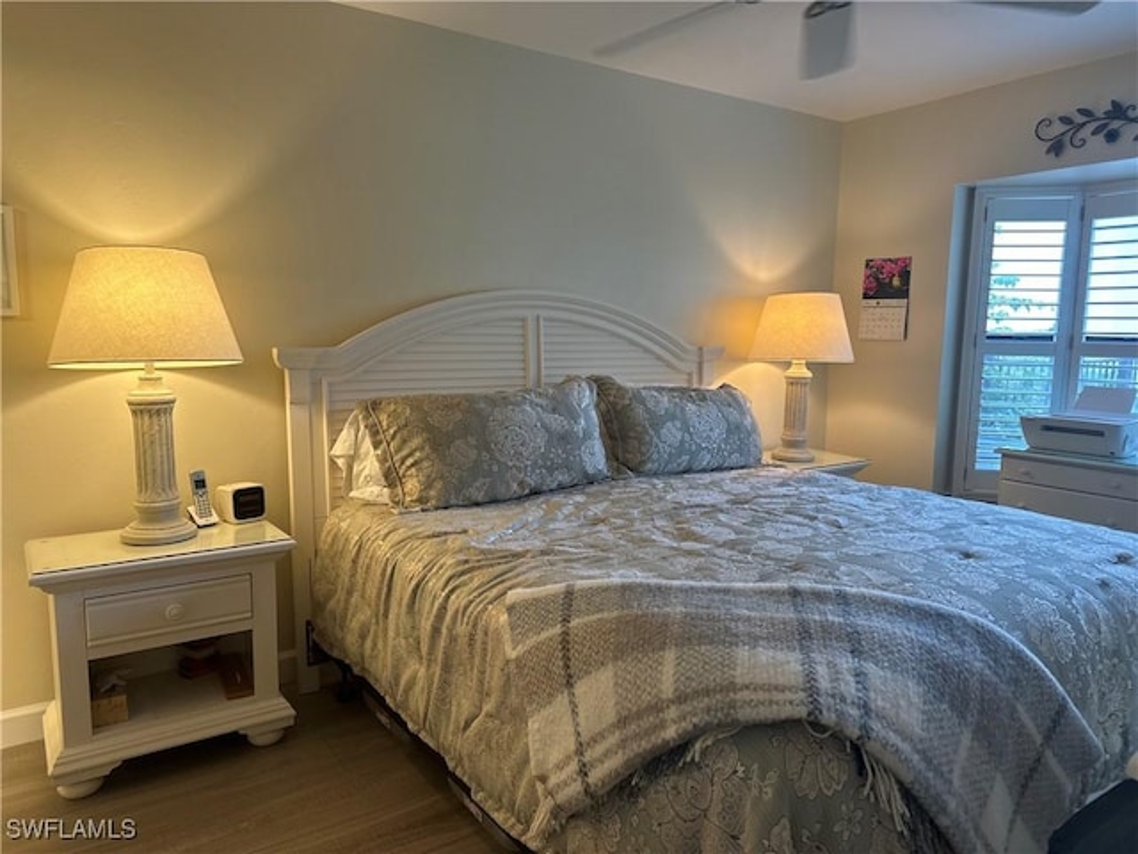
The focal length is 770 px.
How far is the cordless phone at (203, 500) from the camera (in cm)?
236.1
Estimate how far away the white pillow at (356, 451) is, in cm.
260.7
